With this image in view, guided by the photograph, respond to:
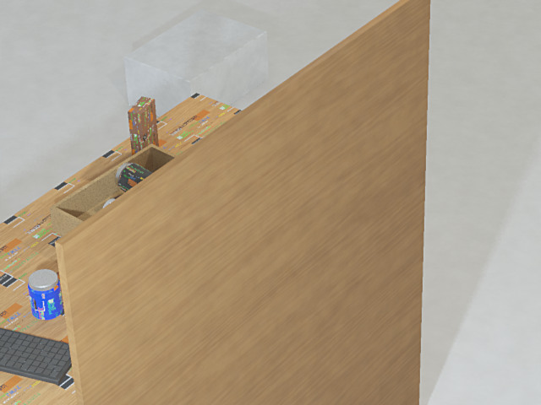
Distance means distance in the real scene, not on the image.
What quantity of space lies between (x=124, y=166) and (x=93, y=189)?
0.336 ft

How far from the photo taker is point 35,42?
6859mm

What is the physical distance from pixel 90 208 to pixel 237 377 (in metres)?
0.684

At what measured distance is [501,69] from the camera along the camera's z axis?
6548 millimetres

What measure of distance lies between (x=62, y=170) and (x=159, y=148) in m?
1.759

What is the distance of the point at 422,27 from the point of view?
4.033 metres

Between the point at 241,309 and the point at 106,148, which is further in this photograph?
the point at 106,148

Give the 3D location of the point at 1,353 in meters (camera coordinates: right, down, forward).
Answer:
(-0.632, 0.356, 3.766)

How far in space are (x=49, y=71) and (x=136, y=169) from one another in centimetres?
253.6

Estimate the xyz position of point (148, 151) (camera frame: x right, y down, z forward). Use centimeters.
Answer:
(-33.2, -13.9, 436.4)

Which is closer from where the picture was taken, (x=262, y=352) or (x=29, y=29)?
(x=262, y=352)

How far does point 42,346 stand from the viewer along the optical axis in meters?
3.784

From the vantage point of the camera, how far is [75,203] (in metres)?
4.207

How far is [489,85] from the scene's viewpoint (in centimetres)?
644.9

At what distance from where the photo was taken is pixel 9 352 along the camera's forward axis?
148.44 inches

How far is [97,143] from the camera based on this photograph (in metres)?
6.197

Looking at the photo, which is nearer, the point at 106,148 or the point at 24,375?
the point at 24,375

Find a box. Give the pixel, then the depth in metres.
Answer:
(143, 124), 4.347 metres
